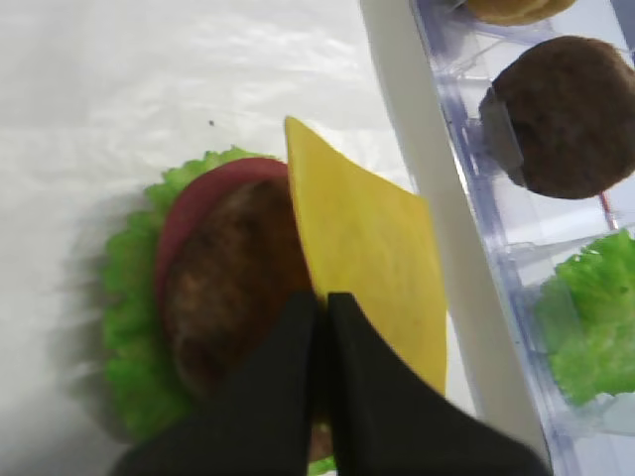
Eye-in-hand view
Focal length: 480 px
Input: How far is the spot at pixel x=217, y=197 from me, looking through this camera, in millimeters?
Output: approx. 148 millimeters
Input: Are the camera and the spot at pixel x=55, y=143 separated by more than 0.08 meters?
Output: yes
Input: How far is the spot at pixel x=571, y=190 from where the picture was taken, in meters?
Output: approx. 0.279 meters
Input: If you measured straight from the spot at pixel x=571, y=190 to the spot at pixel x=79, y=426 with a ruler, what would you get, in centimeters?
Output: approx. 26.4 centimeters
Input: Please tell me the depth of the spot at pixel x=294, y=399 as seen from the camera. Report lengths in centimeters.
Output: approx. 7.2 centimeters
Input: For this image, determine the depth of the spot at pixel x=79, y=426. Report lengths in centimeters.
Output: approx. 14.4 centimeters
